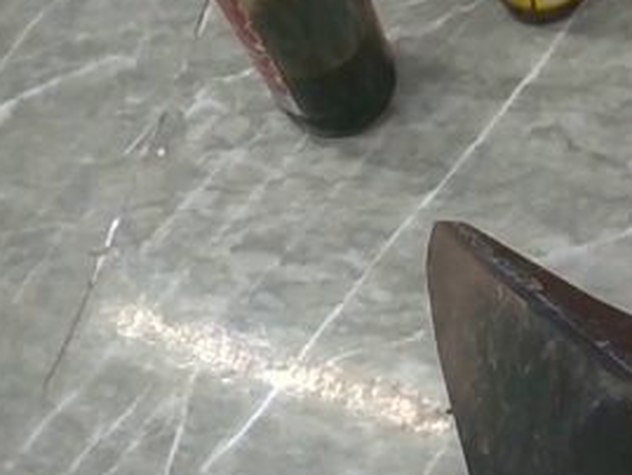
> The spot at (459, 285) vs the spot at (612, 128), which is nearer the lens?
the spot at (459, 285)
> what is distance of the spot at (527, 473) to the camera
Spell it out.
eleven centimetres
> How far is the spot at (379, 76) from where the picture was taken? Spell it out.
forty-six centimetres
> how far away is the spot at (210, 27) from the camera in this shot
Spell it out.
fifty-three centimetres
